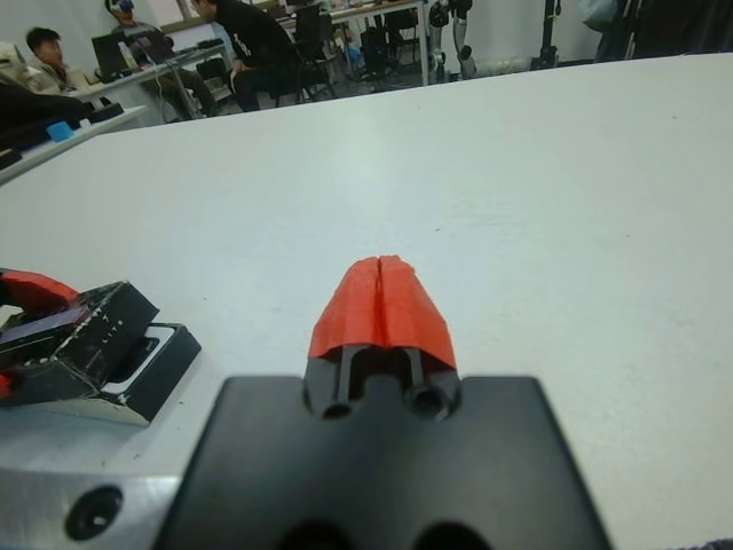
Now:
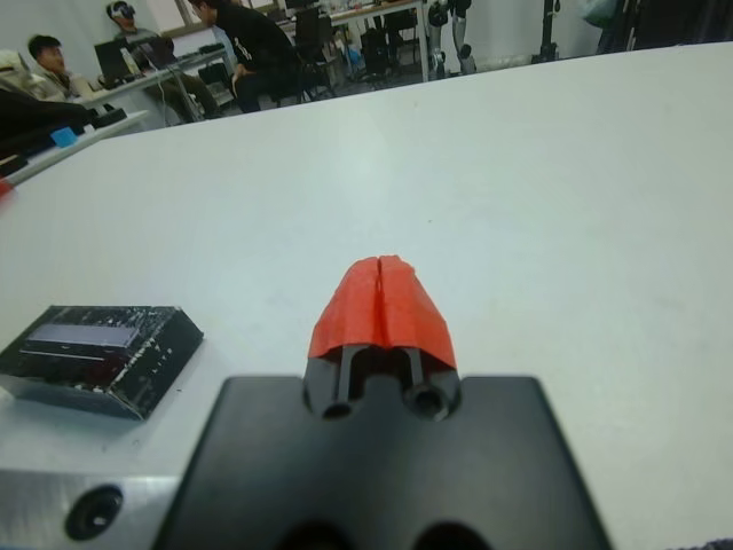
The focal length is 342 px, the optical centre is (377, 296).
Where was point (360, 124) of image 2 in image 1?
[361, 125]
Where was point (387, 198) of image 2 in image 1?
[389, 203]
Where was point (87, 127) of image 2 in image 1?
[83, 122]
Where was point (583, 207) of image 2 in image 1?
[587, 218]
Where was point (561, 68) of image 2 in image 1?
[564, 74]
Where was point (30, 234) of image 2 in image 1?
[24, 231]
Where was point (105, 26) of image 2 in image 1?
[104, 20]
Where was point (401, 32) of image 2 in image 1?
[401, 31]
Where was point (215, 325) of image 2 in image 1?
[214, 332]
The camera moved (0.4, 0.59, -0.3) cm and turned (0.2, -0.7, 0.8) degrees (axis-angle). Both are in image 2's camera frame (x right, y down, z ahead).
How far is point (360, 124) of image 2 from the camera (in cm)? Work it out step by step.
Match in image 1: (361, 125)
Lens distortion: small
Without the rotation = (361, 125) rotated by (-0.2, 0.7, -0.8) degrees = (363, 127)
Shift in x = 363 - 360 = 3 px, too small to triangulate
Depth: about 51.0 cm
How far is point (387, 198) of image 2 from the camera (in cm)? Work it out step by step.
Match in image 1: (389, 203)
Lens distortion: small
Without the rotation = (389, 203) rotated by (-0.2, 0.7, -0.8) degrees = (392, 204)
Shift in y = 204 - 198 = 6 px, too small to triangulate
Depth: about 30.2 cm
